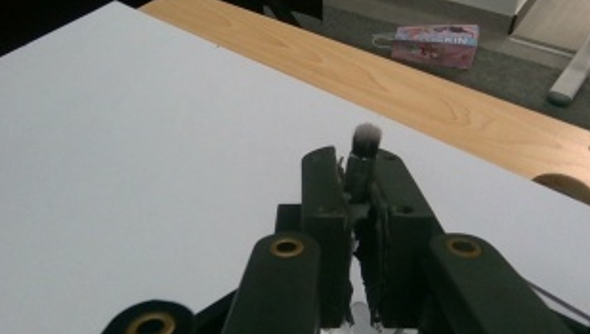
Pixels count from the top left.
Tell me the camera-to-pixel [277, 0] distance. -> 144 cm
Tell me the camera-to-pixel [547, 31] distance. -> 152 cm
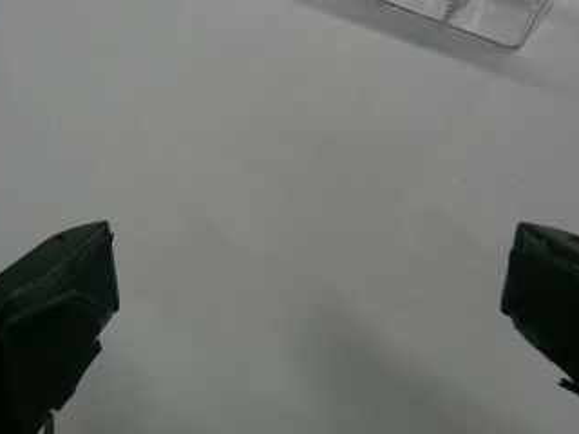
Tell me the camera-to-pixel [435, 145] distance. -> 19 cm
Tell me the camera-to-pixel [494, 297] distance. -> 16 cm
